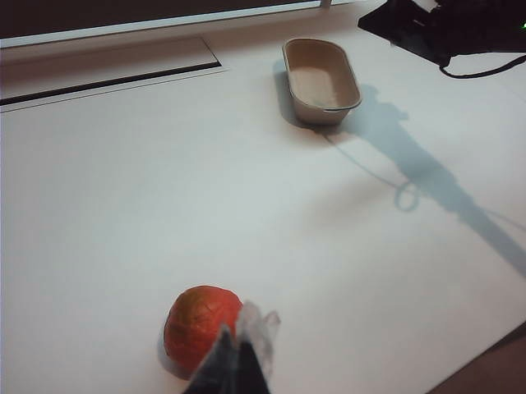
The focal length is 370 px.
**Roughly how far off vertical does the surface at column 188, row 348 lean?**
28°

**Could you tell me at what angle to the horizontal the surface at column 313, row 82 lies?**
1°

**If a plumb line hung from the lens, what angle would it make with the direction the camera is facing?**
38°

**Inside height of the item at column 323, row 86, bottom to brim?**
4.6 centimetres

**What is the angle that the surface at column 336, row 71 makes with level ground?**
65°

